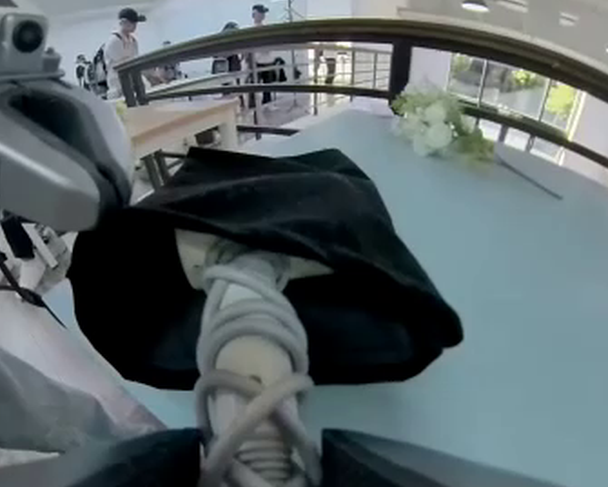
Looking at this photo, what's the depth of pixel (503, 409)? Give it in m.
0.137 m

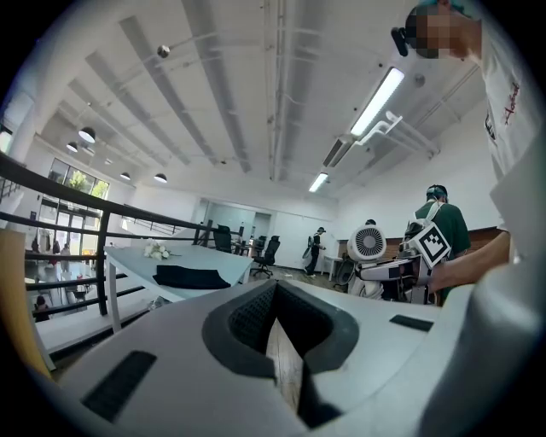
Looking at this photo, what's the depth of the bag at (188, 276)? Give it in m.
0.559 m

